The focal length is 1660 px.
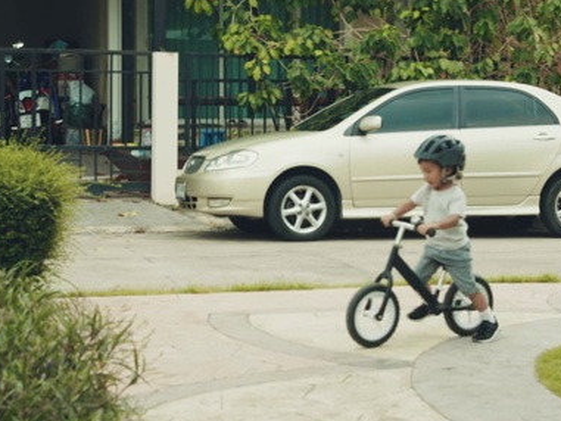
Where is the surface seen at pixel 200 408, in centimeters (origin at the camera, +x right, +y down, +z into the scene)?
(-38, 96, 802)

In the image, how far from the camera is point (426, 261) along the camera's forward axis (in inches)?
393

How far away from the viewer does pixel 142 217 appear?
17.6 m

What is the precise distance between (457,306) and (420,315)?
23 centimetres

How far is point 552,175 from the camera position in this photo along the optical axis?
16.8 meters

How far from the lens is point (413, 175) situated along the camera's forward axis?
1626 centimetres

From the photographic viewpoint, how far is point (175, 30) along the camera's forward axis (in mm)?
23368

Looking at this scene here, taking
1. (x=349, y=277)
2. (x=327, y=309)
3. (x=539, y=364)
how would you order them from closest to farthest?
1. (x=539, y=364)
2. (x=327, y=309)
3. (x=349, y=277)

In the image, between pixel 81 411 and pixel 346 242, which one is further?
pixel 346 242

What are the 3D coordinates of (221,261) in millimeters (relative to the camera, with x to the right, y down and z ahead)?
(-514, 443, 14489)

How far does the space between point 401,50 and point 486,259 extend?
531cm

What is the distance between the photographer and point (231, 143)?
54.6ft

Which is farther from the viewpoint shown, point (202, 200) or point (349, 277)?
point (202, 200)

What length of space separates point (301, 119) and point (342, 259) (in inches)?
207

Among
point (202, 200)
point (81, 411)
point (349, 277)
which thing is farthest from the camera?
point (202, 200)

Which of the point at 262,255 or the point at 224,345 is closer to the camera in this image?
the point at 224,345

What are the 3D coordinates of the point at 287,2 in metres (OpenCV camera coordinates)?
(0.09, -2.48, 19.77)

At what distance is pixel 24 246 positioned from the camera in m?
10.1

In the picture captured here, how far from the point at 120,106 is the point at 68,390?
14777 mm

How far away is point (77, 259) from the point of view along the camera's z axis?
563 inches

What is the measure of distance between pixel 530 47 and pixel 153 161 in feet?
15.2

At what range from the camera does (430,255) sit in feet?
32.6

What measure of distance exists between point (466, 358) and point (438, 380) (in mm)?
697
